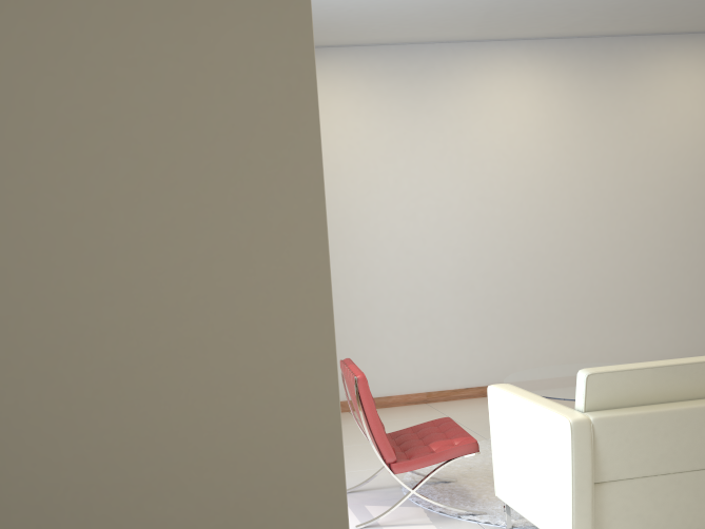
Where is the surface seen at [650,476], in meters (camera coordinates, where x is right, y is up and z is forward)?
(1.28, -0.91, 4.15)

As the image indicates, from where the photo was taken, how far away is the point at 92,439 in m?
2.09

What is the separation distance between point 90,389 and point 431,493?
3.82m

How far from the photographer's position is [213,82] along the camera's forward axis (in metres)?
2.12

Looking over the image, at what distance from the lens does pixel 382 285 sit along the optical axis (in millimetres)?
8236

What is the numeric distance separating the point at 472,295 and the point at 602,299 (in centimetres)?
124

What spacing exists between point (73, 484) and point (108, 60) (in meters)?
0.95

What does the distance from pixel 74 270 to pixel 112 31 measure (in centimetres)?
55

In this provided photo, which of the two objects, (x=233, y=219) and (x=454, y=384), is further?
(x=454, y=384)

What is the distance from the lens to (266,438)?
2.17m

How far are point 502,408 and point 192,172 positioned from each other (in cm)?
300

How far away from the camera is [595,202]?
8652mm

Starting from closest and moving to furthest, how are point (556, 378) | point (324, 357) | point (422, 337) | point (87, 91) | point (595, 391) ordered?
point (87, 91) < point (324, 357) < point (595, 391) < point (556, 378) < point (422, 337)

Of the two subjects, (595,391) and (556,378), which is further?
(556,378)

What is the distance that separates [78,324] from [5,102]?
20.4 inches

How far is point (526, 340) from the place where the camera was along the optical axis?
853cm

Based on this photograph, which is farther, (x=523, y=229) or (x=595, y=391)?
(x=523, y=229)

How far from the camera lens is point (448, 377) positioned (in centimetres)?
839

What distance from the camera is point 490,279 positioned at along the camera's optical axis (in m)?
8.45

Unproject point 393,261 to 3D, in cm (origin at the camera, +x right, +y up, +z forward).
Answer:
(36, 3, 825)

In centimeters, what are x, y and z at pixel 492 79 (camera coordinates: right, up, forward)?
(127, 167, 841)

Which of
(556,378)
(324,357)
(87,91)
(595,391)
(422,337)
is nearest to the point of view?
(87,91)

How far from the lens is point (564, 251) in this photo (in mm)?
8598
